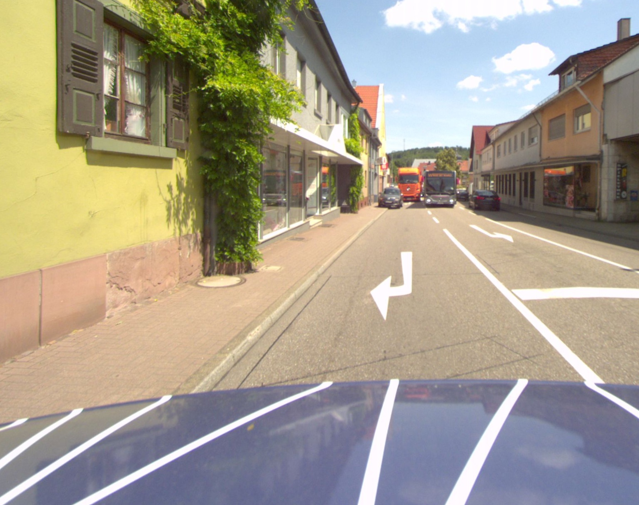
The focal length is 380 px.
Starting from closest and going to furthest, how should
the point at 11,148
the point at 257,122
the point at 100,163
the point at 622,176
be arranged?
the point at 11,148 → the point at 100,163 → the point at 257,122 → the point at 622,176

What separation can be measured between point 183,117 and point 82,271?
2535 millimetres

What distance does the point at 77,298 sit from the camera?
4.48 m

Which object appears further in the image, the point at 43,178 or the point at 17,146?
the point at 43,178

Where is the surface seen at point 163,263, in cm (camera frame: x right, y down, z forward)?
(-199, 9, 572)

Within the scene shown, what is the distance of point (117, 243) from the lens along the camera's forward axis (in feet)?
16.2

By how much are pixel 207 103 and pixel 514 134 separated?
3109cm

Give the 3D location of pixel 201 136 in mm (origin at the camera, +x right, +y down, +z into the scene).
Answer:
(-1682, -1757, 5904)

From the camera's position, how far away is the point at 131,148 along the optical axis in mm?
5145

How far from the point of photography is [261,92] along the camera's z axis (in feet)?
18.9

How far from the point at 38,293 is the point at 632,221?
18.7 meters

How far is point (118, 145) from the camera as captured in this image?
16.4 ft

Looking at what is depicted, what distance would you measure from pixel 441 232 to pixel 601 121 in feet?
30.4

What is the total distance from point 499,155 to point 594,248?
108 ft

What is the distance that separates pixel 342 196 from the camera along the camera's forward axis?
23.3 metres

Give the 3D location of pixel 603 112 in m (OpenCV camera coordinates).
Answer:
(12.52, -5.99, 13.92)

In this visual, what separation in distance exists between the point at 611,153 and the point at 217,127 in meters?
16.1

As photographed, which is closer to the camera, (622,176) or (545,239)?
(545,239)

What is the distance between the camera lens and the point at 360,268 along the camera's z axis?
8433mm

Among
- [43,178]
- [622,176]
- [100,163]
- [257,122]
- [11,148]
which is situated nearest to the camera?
[11,148]

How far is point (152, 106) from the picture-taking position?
528 cm

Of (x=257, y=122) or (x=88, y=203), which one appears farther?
(x=257, y=122)

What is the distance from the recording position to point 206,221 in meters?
6.53
